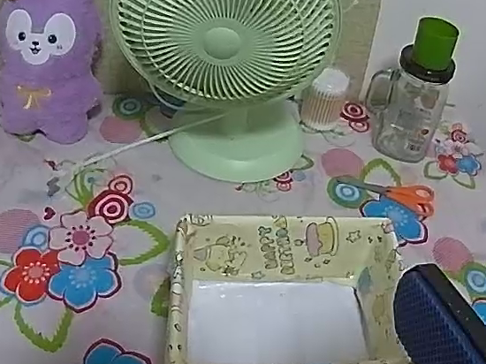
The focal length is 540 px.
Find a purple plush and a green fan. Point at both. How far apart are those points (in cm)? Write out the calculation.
Purple plush: at (49, 39), depth ≈ 63.7 cm
Green fan: at (225, 7), depth ≈ 45.9 cm
Difference in the image plane ≈ 19.1 cm
Depth difference = 63.7 - 45.9 = 17.8 cm
Total distance = √(difference in the image plane² + depth difference²) = √(19.1² + 17.8²) = 26.1 cm
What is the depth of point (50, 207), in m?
0.599
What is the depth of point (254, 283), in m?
0.501
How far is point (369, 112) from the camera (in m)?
0.749
